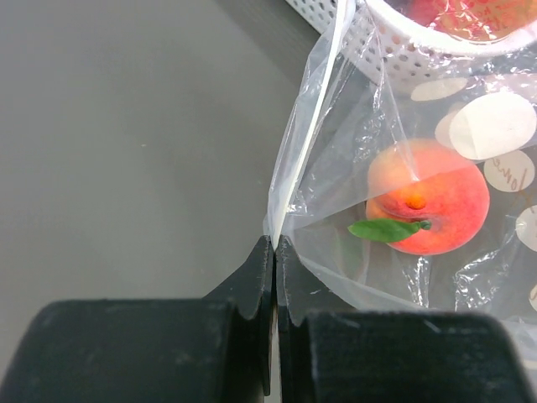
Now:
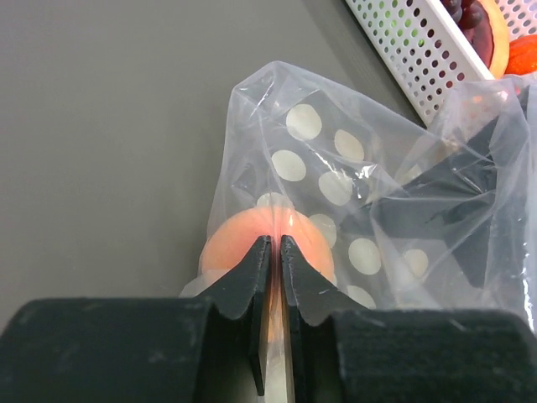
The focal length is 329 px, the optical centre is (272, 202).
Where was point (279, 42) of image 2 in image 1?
[186, 51]
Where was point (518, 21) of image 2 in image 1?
out of view
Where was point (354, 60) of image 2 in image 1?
[277, 34]
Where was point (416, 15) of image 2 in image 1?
out of view
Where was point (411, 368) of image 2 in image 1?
on the gripper
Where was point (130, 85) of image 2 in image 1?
[45, 152]
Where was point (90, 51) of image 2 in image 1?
[8, 133]
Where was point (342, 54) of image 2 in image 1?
[262, 34]
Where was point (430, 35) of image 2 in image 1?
out of view
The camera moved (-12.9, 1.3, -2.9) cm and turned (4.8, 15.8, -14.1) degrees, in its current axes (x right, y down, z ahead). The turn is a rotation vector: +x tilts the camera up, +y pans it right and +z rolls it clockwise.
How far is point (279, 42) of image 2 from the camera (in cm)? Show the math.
Same point in image 1: (186, 51)
Lens distortion: small
Without the rotation = (186, 51) rotated by (-4.8, -15.8, 14.1) degrees = (126, 41)
Shift in x = 126 - 279 = -153 px
Pixels from centre = 126 - 272 = -146 px
Depth = (focal length × move right - pixels from centre × move ahead) / shift = (329 × (-12.9) - (-146) × (-2.9)) / (-153) = (-4244.1 - 423.4) / (-153) = -4667.5 / (-153) = 30.5 cm
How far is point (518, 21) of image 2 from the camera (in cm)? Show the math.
Same point in image 1: out of view, so can't triangulate
Depth by eye ≈ 40.2 cm
